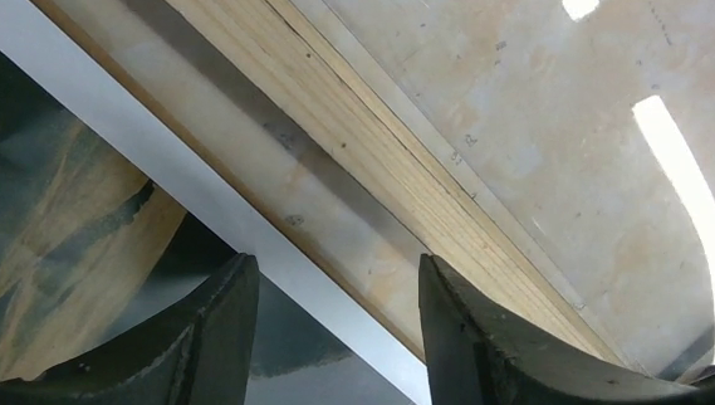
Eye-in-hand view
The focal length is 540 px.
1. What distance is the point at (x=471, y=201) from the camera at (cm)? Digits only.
17.6
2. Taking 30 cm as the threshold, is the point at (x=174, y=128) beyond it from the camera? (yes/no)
No.
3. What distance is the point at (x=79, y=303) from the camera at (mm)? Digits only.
145
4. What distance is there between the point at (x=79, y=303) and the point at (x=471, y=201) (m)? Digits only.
0.120
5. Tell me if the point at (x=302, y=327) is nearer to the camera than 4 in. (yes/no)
No.
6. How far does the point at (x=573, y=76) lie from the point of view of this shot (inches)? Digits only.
6.7
